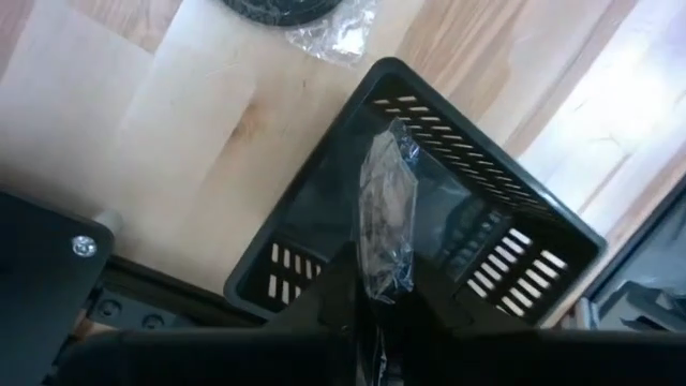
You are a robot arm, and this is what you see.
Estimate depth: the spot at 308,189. 183 mm
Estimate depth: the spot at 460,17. 172 mm
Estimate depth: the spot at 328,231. 194 mm
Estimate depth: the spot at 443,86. 182 mm
